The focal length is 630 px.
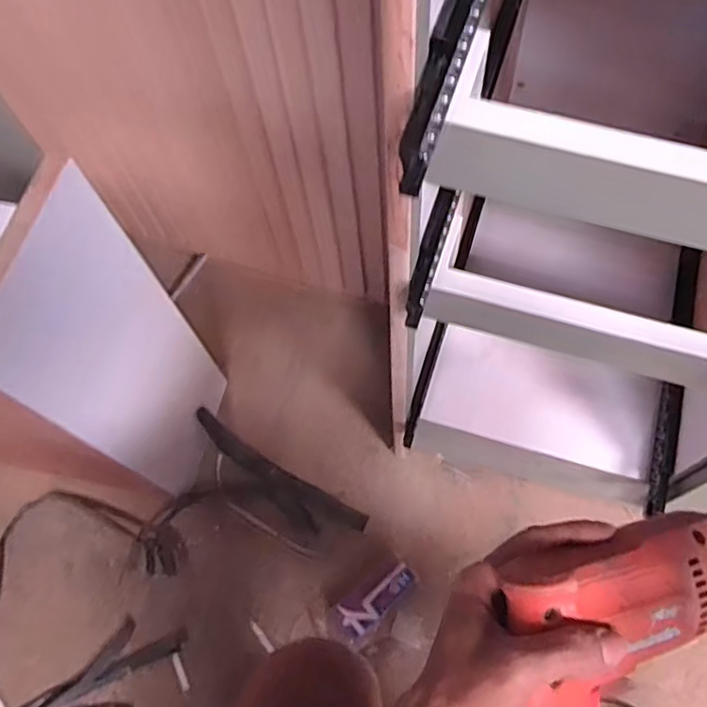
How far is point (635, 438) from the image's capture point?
27.32 inches

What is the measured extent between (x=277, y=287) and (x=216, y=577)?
1.299ft

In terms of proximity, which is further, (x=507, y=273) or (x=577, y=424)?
(x=507, y=273)

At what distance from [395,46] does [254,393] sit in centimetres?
68.7

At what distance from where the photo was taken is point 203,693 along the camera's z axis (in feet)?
2.502

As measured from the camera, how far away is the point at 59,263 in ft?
1.658

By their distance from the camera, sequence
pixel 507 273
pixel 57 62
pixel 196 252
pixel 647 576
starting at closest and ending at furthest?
pixel 647 576
pixel 57 62
pixel 507 273
pixel 196 252

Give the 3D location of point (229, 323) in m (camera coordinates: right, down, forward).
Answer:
(-0.176, -0.042, 0.937)

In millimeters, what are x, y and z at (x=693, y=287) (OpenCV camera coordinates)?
(419, -80, 730)

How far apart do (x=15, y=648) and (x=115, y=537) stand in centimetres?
16.6

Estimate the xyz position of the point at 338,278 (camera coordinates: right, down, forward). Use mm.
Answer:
(-15, -103, 864)

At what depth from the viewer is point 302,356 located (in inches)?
35.46

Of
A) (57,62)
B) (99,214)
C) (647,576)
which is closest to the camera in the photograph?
(647,576)

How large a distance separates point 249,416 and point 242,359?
8.4 cm

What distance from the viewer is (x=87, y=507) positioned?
861mm

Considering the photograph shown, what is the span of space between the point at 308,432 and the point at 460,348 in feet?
0.866

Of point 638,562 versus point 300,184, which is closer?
point 638,562

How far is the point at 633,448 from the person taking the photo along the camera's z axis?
0.692 metres

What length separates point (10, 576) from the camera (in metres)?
0.838

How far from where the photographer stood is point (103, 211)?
0.540 metres

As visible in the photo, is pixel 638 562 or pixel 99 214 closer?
pixel 638 562

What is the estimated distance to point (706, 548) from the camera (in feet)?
1.178
